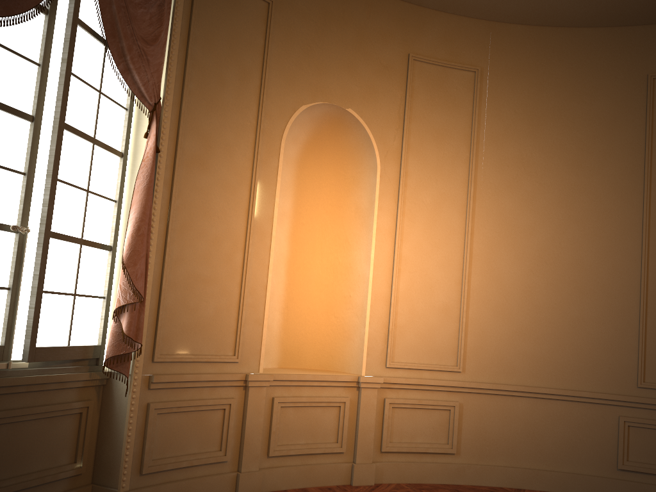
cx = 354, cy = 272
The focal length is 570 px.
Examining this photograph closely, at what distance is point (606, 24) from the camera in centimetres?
528

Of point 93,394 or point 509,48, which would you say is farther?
point 509,48

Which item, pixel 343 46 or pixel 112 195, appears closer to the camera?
pixel 112 195

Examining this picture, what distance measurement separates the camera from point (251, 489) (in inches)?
164

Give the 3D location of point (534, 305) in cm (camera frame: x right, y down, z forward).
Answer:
(163, 30, 514)

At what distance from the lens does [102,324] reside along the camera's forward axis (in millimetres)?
3636

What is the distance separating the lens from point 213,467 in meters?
4.05

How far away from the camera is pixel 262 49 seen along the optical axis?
4.38 meters

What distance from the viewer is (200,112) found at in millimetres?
3971

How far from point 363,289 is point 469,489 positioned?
1.92 meters

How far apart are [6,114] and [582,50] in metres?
4.78

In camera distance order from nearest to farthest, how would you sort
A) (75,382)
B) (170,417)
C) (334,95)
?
(75,382) → (170,417) → (334,95)

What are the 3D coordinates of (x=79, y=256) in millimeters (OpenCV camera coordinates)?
(-1644, -94, 3395)

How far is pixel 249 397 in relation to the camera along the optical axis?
4201 millimetres

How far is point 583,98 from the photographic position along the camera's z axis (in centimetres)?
528

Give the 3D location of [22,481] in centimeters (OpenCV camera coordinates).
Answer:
(-184, 116, 316)

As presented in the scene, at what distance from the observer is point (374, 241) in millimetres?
4912

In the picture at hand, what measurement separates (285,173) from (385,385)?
2031mm

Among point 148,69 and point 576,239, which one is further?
point 576,239

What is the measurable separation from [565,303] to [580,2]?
2648 millimetres

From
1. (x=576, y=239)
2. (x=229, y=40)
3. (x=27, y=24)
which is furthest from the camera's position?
(x=576, y=239)

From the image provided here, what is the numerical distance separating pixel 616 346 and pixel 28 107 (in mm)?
4769

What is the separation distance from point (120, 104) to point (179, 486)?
101 inches
